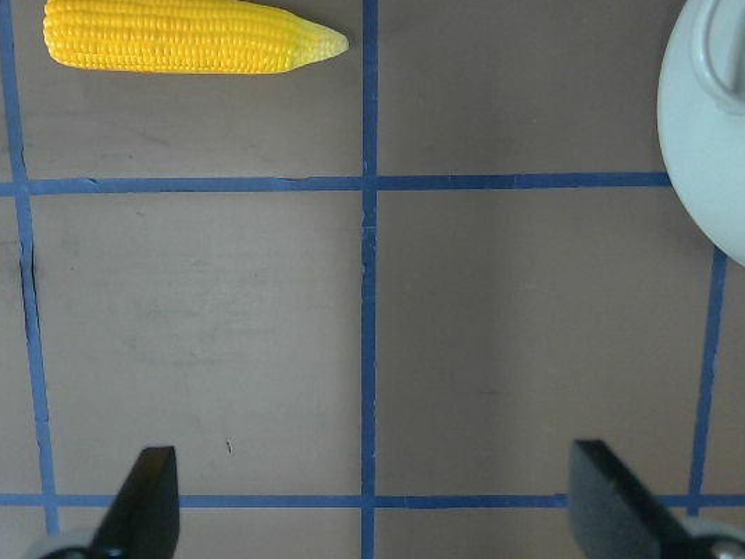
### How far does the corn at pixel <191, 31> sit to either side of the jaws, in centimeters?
Left 8.7 cm

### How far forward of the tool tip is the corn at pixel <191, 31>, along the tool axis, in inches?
9.1 in

